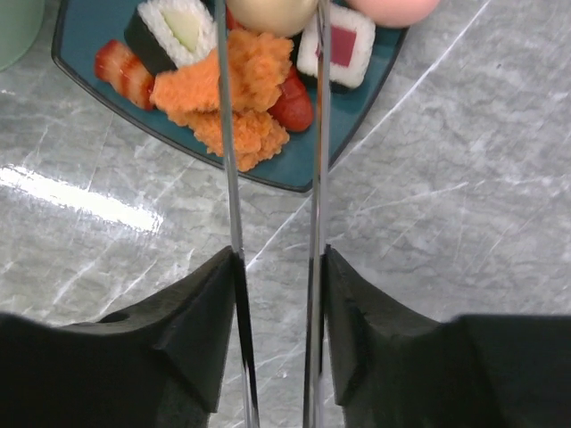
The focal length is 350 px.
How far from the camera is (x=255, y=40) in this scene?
16.4 cm

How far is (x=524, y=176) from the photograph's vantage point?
27.9 centimetres

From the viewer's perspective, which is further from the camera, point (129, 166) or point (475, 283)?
point (475, 283)

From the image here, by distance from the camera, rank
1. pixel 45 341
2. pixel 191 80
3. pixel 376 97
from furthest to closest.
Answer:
1. pixel 376 97
2. pixel 191 80
3. pixel 45 341

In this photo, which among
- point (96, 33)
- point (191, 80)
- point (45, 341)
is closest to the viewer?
point (45, 341)

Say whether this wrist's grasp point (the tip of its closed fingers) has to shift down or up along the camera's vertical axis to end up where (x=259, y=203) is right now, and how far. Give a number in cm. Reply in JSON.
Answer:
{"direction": "up", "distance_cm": 2.4}

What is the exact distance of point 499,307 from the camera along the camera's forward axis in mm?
297

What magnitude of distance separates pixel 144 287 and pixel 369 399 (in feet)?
0.71

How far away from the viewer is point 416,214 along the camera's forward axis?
0.27 m

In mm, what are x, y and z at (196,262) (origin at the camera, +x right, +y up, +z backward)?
(-67, -36, -248)

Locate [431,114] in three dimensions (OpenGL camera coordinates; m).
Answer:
(0.103, 0.072, -0.257)

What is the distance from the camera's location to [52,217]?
0.23 metres

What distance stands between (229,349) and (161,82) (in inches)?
7.60

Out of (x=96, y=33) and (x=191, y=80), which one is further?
(x=96, y=33)

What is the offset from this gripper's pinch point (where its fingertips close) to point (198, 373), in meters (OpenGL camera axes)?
(-0.018, -0.021, 0.063)

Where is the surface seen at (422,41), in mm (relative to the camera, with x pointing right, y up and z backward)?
(92, 121, -247)

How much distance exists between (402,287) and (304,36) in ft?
0.64

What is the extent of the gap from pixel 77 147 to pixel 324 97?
160 millimetres

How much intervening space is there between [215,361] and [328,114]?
0.545 ft

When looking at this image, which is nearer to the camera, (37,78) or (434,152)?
(37,78)

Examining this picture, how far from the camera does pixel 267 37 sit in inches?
6.49

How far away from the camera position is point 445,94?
256mm

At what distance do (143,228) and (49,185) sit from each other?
0.06 m

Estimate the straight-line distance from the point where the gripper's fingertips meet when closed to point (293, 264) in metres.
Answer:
0.11

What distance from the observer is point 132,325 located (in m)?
0.07

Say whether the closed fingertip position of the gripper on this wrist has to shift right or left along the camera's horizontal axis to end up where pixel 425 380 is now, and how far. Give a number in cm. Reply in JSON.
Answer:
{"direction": "right", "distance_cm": 2.1}

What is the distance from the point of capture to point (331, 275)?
4.47 inches
